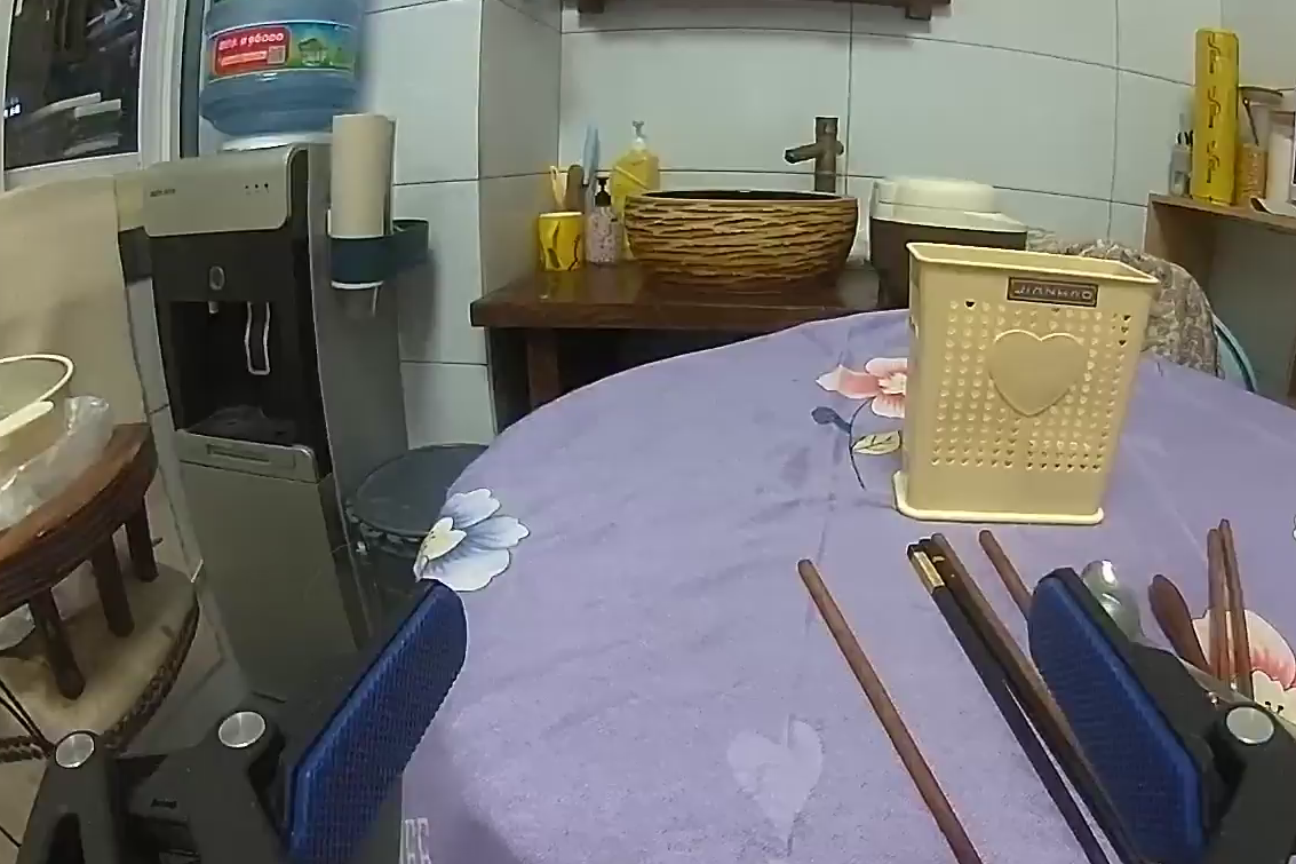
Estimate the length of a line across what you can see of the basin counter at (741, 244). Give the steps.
Real size ≈ 14.0 cm
Endpoints: (741, 289), (743, 193)
Size in the image = √((743 - 741)² + (289 - 193)²) = 96 px
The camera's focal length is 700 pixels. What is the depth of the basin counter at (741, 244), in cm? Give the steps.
Depth = focal length · real size / size in the image = 700 · 14.0 / 96 = 102.1 cm
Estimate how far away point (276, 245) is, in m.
0.753
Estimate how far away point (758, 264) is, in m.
1.003
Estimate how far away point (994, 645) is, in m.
0.285
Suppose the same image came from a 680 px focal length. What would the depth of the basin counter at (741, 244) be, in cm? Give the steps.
Depth = focal length · real size / size in the image = 680 · 14.0 / 96 = 99.2 cm
